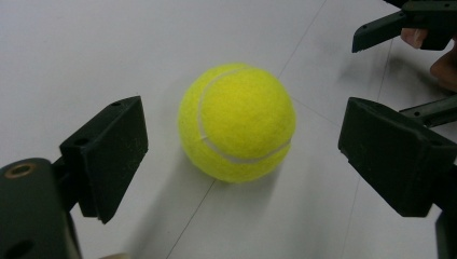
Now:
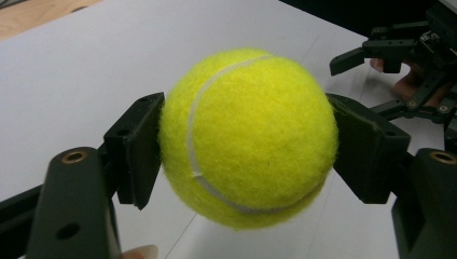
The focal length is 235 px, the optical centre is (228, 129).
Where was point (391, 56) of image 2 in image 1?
[440, 26]
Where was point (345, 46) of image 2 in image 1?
[360, 13]
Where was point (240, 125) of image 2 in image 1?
moved
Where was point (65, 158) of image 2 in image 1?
on the gripper
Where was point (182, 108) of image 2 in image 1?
moved
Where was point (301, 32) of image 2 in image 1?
out of view
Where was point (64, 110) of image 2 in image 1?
out of view
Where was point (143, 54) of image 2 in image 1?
[80, 13]
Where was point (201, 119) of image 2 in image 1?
moved
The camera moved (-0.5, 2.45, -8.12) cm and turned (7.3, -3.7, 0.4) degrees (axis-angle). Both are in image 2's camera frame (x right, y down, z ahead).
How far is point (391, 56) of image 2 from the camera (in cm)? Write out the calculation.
In image 1: (440, 26)
Lens distortion: small
Without the rotation = (440, 26) rotated by (-7.3, 3.7, -0.4) degrees = (457, 53)
Parallax in x = 457 - 391 = 66 px
Pixels from centre = 457 - 228 = 229 px
Depth = (focal length * move right - pixels from centre * move ahead) / parallax = (235 * (-0.5) - 229 * (-8.12)) / 66 = (-117.5 - (-1859.48)) / 66 = 1741.98 / 66 = 26.4 cm
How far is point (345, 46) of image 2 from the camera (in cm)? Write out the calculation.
In image 1: (360, 13)
Lens distortion: small
Without the rotation = (360, 13) rotated by (-7.3, 3.7, -0.4) degrees = (372, 44)
Parallax in x = 372 - 345 = 27 px
Pixels from centre = 372 - 228 = 144 px
Depth = (focal length * move right - pixels from centre * move ahead) / parallax = (235 * (-0.5) - 144 * (-8.12)) / 27 = (-117.5 - (-1169.28)) / 27 = 1051.78 / 27 = 39.0 cm
